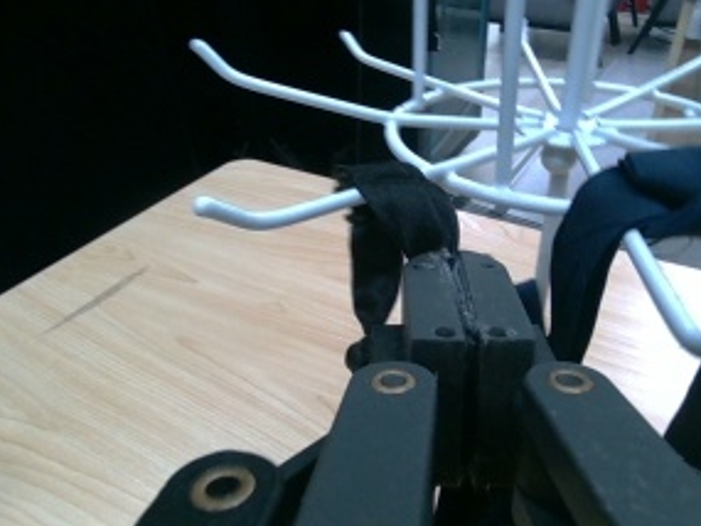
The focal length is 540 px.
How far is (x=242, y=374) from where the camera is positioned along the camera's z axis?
0.353 m

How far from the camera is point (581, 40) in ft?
0.440

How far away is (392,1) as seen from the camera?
1.247 m

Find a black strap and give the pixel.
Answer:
(392, 222)

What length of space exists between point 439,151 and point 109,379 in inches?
60.25

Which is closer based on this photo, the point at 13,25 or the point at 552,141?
the point at 552,141

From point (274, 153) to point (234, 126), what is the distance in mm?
128

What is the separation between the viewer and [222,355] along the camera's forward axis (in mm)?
370

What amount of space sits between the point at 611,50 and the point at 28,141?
3004 millimetres

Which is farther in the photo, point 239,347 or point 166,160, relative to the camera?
point 166,160

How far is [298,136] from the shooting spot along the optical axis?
60.21 inches

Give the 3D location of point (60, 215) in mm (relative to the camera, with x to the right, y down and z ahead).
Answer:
(-582, -97, 1143)

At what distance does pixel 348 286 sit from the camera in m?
0.419

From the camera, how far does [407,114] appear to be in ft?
0.511

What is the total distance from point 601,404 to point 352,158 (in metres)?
1.428

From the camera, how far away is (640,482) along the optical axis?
0.052m

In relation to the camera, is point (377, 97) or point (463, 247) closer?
point (463, 247)

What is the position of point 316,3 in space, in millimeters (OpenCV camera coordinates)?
(-76, -602, 1258)
